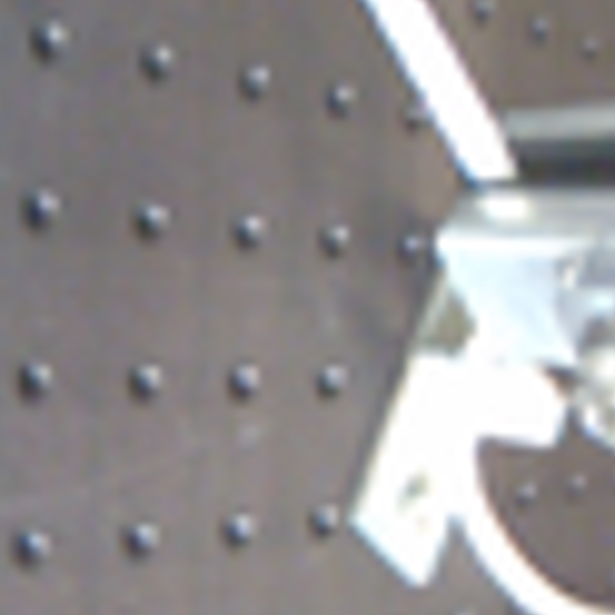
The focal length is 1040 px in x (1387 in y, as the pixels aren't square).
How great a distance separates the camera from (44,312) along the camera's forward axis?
0.201 meters

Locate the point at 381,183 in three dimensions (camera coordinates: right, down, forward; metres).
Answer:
(0.018, -0.023, 0.257)

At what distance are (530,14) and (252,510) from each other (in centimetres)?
13.8

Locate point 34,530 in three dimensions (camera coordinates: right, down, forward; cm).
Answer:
(-5.4, 3.4, 20.0)

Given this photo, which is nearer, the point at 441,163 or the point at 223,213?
the point at 223,213

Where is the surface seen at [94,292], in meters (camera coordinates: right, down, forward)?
(-0.043, -0.002, 0.208)

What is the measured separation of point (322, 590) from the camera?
25.0 cm

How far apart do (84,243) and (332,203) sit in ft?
0.216

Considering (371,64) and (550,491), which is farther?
(550,491)

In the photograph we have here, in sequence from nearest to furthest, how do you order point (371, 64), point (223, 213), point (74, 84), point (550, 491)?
point (74, 84)
point (223, 213)
point (371, 64)
point (550, 491)

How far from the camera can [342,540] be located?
0.830 feet

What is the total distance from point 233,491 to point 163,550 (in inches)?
0.79

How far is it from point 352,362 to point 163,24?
7.8cm

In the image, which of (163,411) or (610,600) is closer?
(163,411)

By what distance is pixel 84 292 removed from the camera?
20.7 cm

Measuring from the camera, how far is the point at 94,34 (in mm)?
206

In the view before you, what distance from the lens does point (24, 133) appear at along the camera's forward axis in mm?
197

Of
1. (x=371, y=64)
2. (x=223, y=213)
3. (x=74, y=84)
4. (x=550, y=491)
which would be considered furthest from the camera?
(x=550, y=491)

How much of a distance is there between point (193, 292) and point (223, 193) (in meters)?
0.018

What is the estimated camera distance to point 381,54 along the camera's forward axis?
25.6 centimetres

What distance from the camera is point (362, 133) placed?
0.253 m

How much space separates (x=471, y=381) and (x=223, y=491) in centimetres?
6.7

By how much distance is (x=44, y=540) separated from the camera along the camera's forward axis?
20.1cm
